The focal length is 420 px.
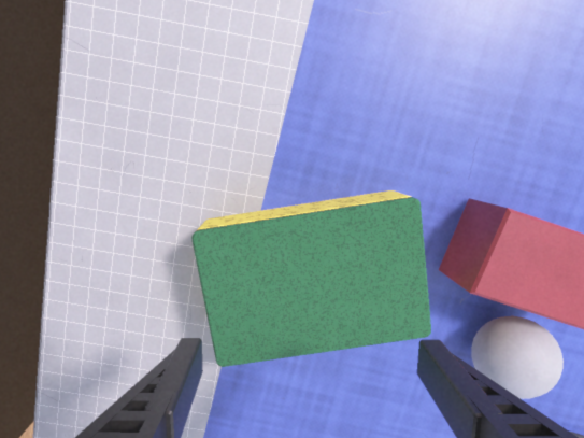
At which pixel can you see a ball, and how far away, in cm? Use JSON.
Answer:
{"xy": [517, 355], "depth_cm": 19.7}

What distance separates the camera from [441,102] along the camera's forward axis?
0.212m

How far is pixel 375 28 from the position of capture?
20.4 cm

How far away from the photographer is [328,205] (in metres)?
0.198

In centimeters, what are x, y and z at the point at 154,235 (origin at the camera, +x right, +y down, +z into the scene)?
(-7.2, 0.9, 21.6)

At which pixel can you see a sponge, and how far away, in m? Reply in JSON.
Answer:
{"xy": [314, 278], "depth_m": 0.185}

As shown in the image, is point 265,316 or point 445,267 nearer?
point 265,316

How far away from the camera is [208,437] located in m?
0.236

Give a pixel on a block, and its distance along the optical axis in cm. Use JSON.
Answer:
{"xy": [530, 264], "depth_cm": 18.7}

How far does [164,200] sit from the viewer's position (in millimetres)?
213

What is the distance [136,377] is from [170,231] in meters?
0.086

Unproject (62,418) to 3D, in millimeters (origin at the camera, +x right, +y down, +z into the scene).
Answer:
(-131, 114, 230)

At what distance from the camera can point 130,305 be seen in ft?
0.726

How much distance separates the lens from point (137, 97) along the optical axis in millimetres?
204

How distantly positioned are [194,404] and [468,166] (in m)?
0.196

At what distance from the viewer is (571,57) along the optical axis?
21.1cm

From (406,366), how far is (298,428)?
71mm

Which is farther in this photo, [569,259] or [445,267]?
[445,267]

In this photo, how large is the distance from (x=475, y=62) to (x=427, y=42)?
2.6 centimetres
